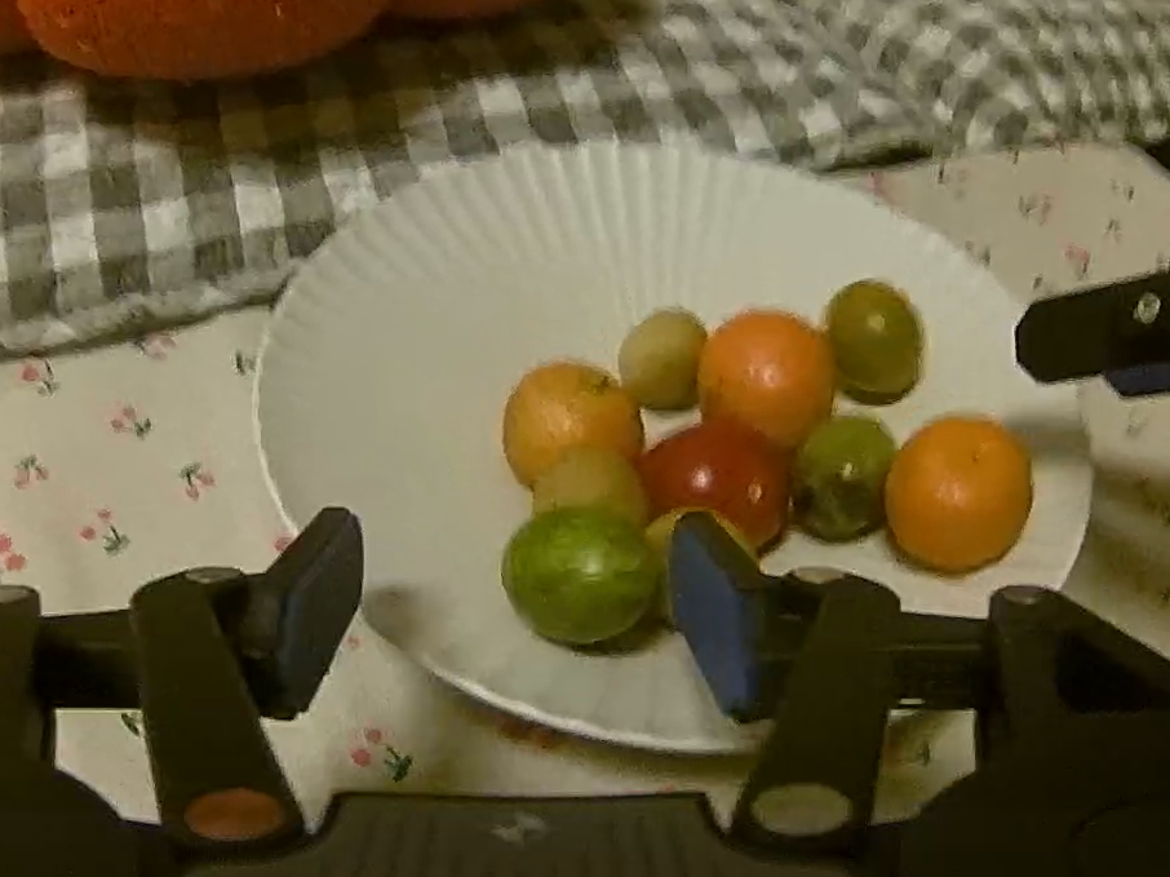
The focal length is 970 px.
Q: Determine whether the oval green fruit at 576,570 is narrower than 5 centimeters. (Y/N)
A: Y
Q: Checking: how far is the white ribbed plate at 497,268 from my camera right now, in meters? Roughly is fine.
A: 0.29 meters
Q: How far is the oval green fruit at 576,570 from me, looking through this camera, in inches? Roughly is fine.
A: 7 inches
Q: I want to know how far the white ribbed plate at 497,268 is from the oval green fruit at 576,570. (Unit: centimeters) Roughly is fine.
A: 13 centimeters
